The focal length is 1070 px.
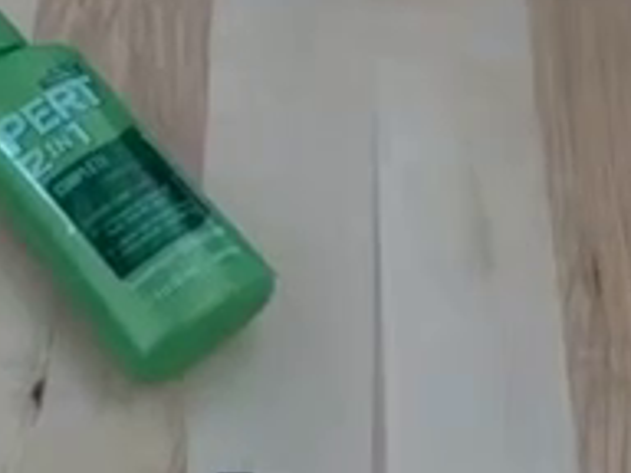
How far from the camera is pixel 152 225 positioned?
226 millimetres

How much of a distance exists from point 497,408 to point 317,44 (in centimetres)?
11.1

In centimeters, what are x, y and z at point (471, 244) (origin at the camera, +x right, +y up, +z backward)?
(3.7, -0.3, -27.5)

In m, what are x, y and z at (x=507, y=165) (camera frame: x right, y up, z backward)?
(0.048, 0.017, -0.290)

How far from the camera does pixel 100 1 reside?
29.2cm

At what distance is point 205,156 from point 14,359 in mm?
73

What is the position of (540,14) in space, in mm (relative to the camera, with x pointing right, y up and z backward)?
(61, 62, -322)

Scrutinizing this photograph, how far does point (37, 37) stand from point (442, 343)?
0.429 feet

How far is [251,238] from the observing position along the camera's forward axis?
262 millimetres

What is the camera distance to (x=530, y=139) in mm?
297

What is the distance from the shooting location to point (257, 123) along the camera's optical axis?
0.28 metres

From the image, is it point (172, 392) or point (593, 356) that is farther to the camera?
point (593, 356)

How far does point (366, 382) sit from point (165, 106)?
89mm

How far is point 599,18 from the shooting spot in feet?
1.07

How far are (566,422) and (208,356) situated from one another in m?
0.08

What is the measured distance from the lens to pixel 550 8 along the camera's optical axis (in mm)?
324

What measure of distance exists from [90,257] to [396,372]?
76 millimetres

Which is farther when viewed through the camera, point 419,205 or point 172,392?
point 419,205

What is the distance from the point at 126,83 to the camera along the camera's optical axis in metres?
0.28

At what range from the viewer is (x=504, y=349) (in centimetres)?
26.0

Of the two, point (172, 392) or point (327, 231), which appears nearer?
point (172, 392)
